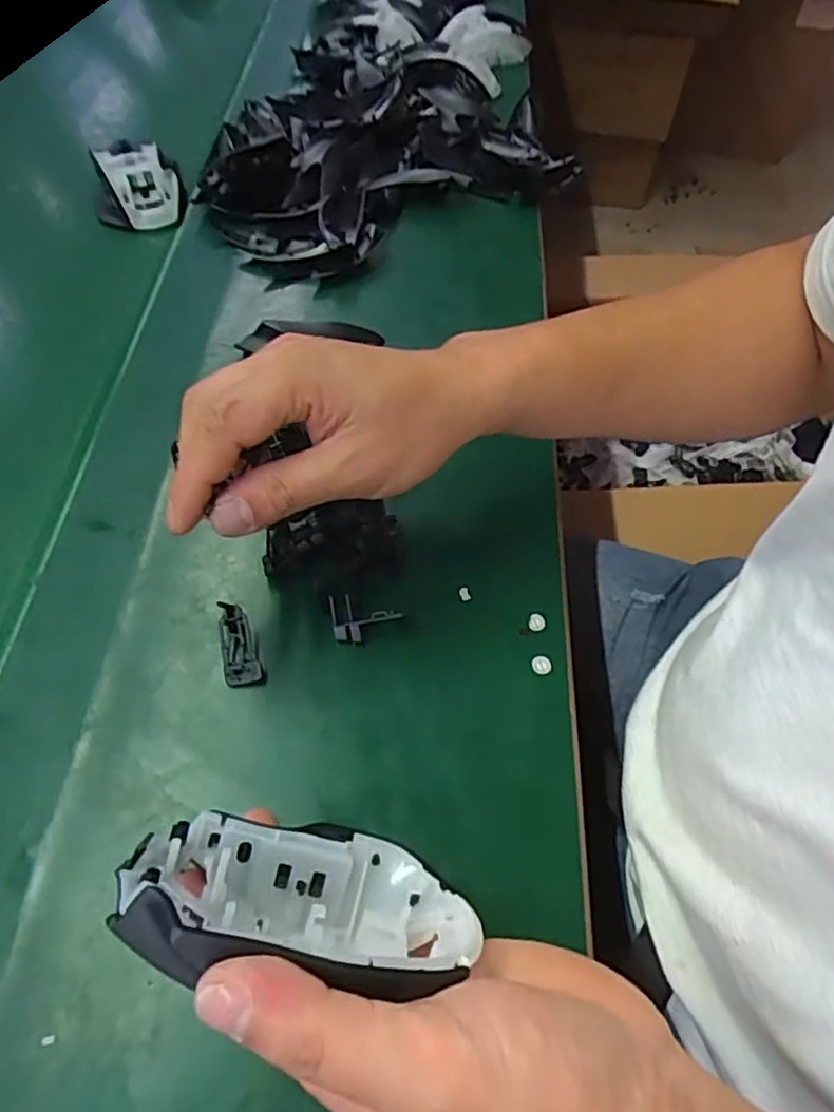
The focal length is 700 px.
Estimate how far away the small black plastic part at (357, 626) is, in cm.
38.3
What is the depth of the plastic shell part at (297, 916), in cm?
23.0
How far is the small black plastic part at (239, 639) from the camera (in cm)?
36.5
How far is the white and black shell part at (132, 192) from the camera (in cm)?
57.8
